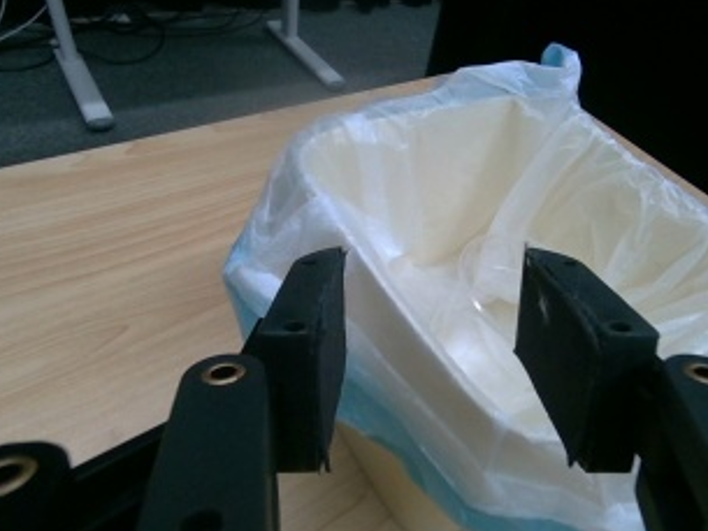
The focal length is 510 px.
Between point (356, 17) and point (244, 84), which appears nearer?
point (244, 84)

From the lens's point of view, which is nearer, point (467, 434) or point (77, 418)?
point (467, 434)

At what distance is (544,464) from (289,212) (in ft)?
0.40

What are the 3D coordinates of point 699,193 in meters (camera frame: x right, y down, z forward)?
(0.351, -0.073, 0.487)

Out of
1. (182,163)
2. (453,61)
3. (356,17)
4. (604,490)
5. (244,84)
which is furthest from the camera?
(356,17)

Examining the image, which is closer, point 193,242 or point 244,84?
point 193,242

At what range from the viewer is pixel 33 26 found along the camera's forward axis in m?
1.73

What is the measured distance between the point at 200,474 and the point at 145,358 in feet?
0.87

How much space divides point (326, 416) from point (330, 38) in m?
2.20

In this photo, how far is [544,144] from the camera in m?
0.26

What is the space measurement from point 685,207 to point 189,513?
9.53 inches

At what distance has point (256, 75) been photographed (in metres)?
1.77

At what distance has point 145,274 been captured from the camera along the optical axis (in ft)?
1.09

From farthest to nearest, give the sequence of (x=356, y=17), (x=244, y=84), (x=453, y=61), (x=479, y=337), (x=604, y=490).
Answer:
(x=356, y=17) > (x=244, y=84) > (x=453, y=61) > (x=479, y=337) > (x=604, y=490)

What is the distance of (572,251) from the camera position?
273 millimetres

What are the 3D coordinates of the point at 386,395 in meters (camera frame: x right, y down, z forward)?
(0.011, 0.043, 0.169)

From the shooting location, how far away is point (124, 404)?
0.903ft

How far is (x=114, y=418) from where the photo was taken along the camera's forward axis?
0.27 m

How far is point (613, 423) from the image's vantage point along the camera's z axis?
0.07 meters

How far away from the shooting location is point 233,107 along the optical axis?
63.70 inches

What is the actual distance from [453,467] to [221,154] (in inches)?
13.53

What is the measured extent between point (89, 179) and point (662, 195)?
37.6 cm

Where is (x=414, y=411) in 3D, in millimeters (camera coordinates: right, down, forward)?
(19, 47, 160)
